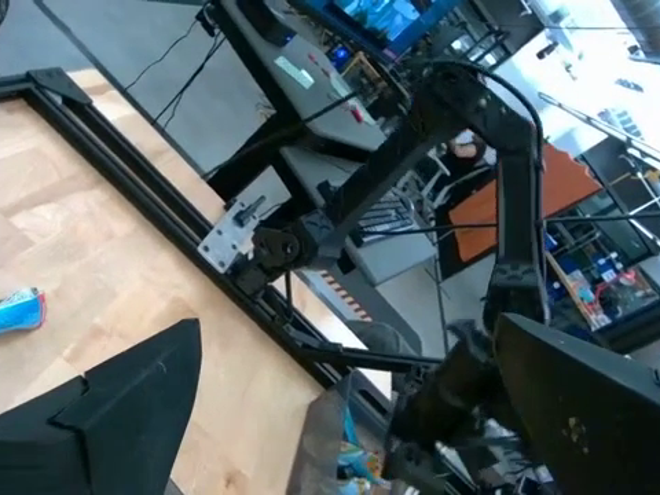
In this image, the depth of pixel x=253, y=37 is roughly 38 in.
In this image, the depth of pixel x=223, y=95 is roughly 126 in.
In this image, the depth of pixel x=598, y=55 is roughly 176 in.
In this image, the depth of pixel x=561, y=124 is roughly 190 in.
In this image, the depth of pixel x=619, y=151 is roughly 184 in.
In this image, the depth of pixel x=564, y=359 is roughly 3 in.
